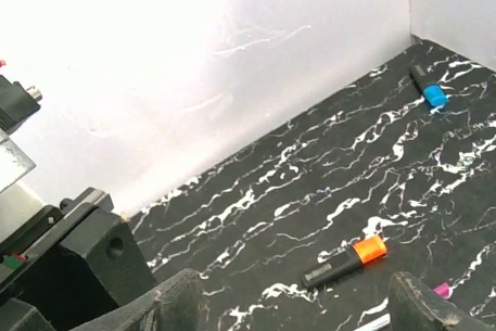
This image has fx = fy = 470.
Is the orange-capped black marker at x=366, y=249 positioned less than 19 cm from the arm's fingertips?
No.
